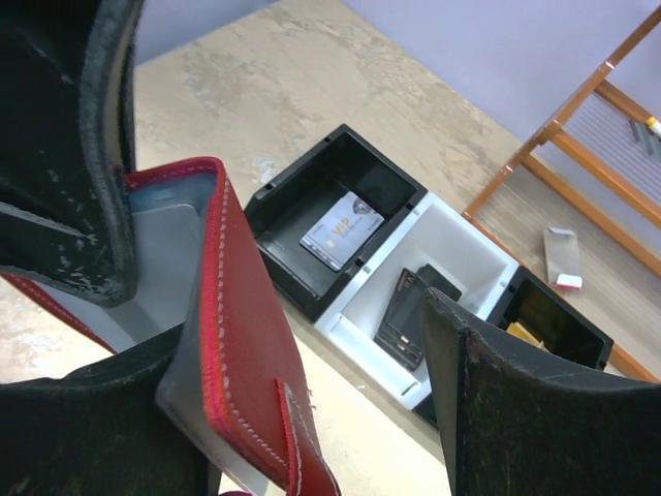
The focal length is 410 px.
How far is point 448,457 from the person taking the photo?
0.375ft

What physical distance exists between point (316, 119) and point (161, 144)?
198 millimetres

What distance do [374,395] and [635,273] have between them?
1.381ft

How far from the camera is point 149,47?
0.53 m

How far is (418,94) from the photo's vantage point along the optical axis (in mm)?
613

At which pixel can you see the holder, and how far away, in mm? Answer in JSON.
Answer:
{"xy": [243, 351], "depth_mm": 94}

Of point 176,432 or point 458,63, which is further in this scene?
point 458,63

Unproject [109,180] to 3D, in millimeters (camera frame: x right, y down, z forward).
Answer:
(-53, -17, 93)

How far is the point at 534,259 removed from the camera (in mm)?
525

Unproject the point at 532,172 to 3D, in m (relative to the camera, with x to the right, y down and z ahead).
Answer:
(0.282, -0.117, 0.582)

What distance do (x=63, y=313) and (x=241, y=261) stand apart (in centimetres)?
8.4

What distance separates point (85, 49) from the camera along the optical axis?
6.7 centimetres

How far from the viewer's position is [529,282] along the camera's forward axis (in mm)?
416

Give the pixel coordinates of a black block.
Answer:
(413,310)

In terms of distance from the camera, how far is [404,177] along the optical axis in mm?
433

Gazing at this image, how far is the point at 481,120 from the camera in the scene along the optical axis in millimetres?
621

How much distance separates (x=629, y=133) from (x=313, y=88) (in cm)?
39.1

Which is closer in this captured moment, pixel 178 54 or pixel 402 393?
pixel 402 393

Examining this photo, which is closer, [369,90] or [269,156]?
[269,156]
